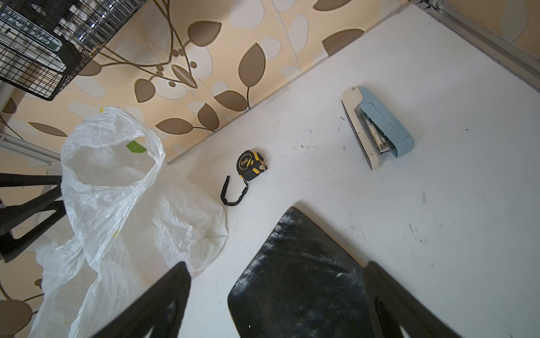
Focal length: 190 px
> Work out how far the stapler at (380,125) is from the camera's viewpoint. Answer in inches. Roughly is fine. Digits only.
12
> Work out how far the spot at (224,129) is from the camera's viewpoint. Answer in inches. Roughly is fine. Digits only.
24
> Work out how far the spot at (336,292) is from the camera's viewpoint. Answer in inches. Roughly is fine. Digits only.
10
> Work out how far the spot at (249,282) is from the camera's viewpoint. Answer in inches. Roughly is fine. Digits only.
13
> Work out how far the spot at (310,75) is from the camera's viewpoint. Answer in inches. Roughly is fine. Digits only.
20
